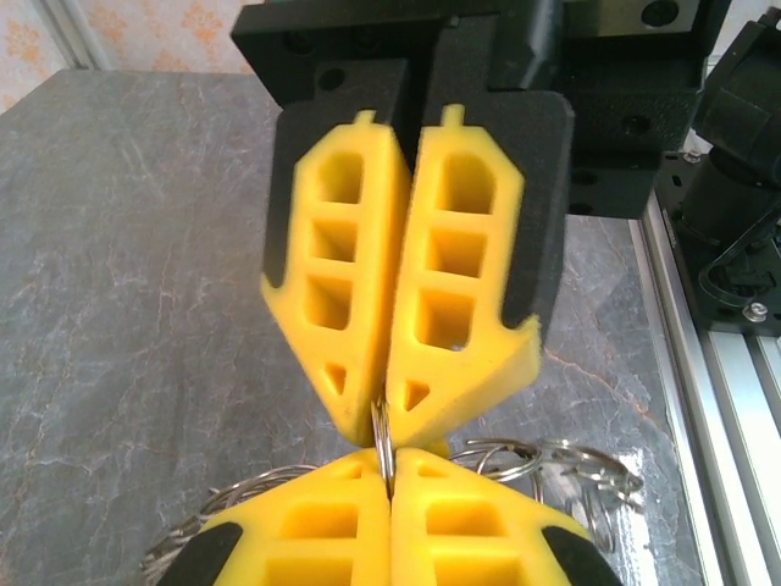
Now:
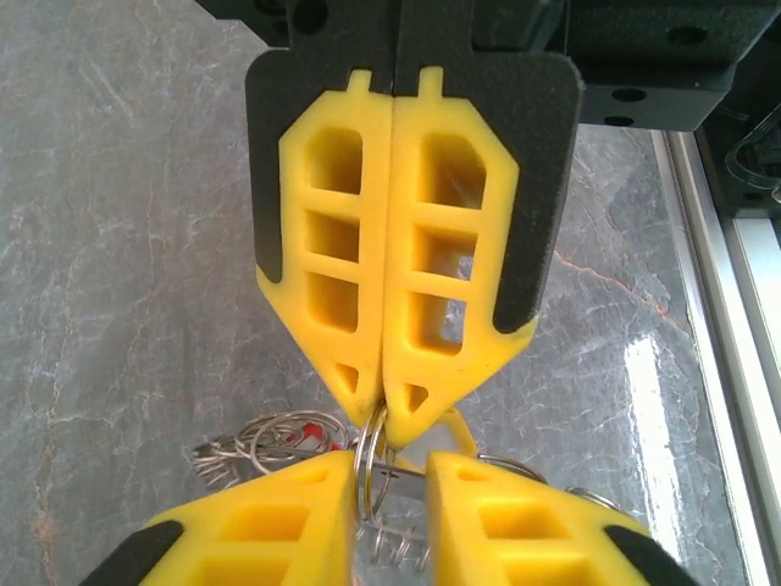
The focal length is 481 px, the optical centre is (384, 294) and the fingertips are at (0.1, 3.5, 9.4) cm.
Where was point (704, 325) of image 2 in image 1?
[683, 429]
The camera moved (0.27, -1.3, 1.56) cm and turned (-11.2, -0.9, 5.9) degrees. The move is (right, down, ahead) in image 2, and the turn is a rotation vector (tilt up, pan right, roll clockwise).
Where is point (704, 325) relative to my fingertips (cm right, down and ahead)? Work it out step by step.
Match in image 1: (683, 429)
Lens distortion: small
Without the rotation = (683, 429) rotated by (11.2, 0.9, -5.9) degrees = (692, 302)
Parallax in y = 302 - 325 = -23 px
Pixels from centre = 302 - 294 = 8 px
Depth = (focal length * move down - pixels from centre * move ahead) / parallax = (481 * (-1.3) - 8 * 1.56) / (-23) = (-625.3 - 12.48) / (-23) = -637.78 / (-23) = 27.7 cm
Right of the camera ≈ 18.6 cm
Down from the camera ≈ 1.8 cm
From the fingertips = (right, down, depth) - fingertips = (18.6, 1.8, 27.7) - (0.1, 3.5, 9.4) = (18.5, -1.7, 18.3) cm
Between the fingers? no
